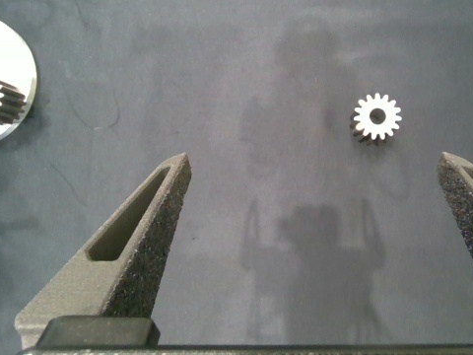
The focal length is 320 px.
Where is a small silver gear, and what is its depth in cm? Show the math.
Position in the image: (372, 131)
Edges: (371, 141), (382, 97)
Span in the image = sqrt((382 - 371)^2 + (141 - 97)^2) = 45 px
Real span: about 4.0 cm
Depth = focal length * real span / span in the image = 320 * 4.0 / 45 = 28.4 cm
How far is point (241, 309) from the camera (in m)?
0.298
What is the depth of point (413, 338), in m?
0.291
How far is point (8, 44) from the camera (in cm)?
32.2
